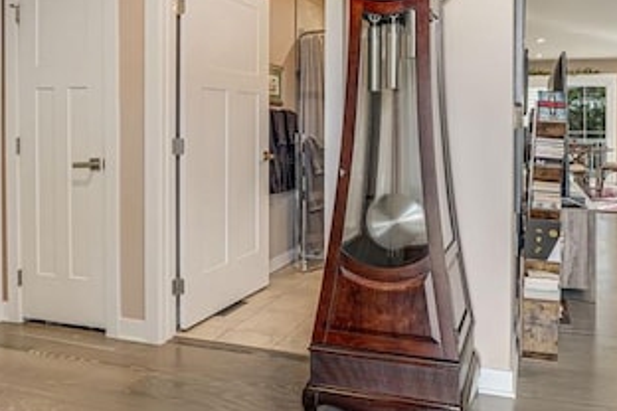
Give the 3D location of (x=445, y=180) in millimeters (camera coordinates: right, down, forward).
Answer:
(549, -103, 2095)

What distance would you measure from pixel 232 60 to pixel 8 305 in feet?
6.22

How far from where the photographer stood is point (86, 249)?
10.5 feet

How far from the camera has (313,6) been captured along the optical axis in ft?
15.7

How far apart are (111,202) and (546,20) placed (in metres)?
5.57

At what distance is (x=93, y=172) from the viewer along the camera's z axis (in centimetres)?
310

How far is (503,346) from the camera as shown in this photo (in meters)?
2.31

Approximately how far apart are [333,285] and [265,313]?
1.48m

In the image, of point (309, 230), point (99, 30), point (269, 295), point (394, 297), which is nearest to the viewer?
point (394, 297)

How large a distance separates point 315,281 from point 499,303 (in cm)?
195

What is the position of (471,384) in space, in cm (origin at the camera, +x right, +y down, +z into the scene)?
(64, 68, 215)

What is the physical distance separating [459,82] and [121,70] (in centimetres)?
177

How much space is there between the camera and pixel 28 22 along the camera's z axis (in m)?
3.11

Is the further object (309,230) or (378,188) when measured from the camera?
(309,230)

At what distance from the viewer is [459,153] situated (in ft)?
7.33

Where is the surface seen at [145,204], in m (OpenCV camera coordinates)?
(-0.83, -0.03, 2.95)

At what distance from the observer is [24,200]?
10.8 ft

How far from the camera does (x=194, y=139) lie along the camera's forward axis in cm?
308

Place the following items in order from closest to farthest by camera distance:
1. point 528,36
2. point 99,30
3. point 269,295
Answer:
point 99,30
point 269,295
point 528,36

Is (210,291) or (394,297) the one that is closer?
(394,297)

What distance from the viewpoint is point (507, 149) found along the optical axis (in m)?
2.14

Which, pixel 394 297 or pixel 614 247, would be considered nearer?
pixel 394 297

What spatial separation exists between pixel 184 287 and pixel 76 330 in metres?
0.66
